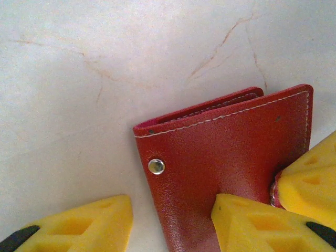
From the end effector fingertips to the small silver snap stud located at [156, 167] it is 2.4 cm.
